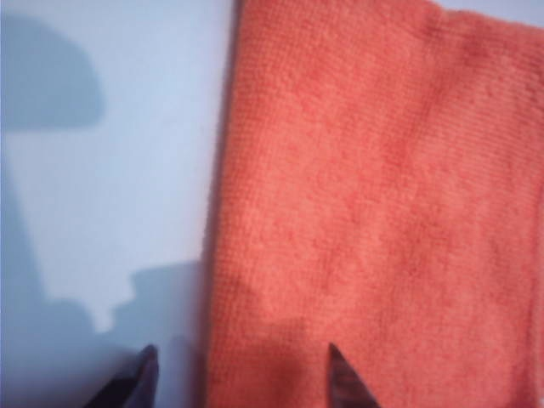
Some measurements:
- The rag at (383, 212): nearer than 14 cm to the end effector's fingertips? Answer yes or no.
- Yes
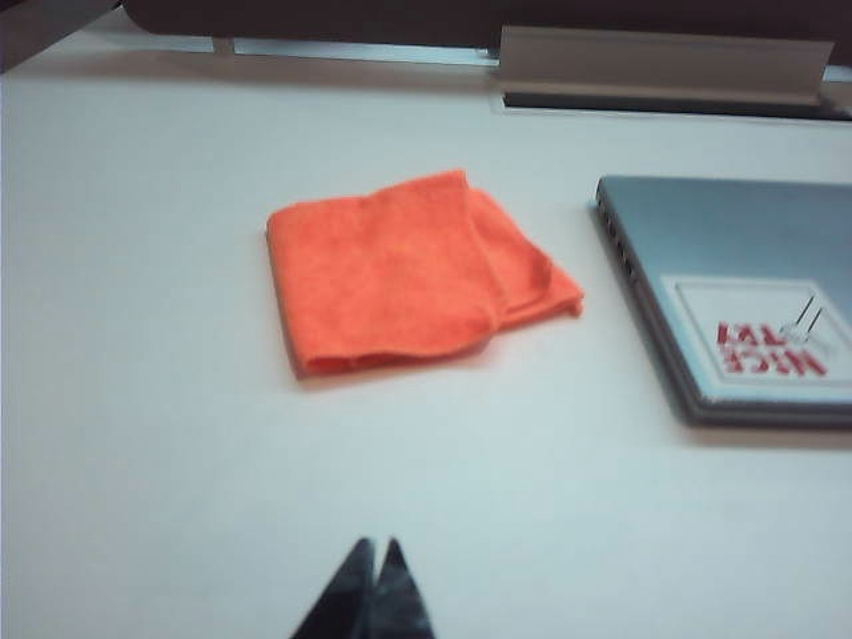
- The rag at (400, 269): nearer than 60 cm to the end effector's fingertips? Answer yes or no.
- Yes
